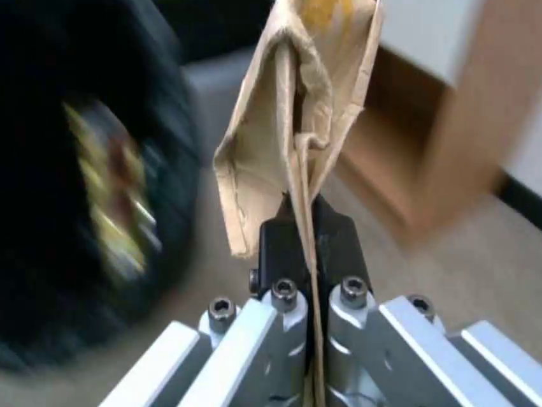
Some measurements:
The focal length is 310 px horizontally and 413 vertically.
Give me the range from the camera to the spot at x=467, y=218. 71.3 centimeters
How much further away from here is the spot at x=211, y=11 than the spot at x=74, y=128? 31.5 centimeters
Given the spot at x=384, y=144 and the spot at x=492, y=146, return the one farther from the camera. The spot at x=384, y=144
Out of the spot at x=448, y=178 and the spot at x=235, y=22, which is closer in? The spot at x=448, y=178
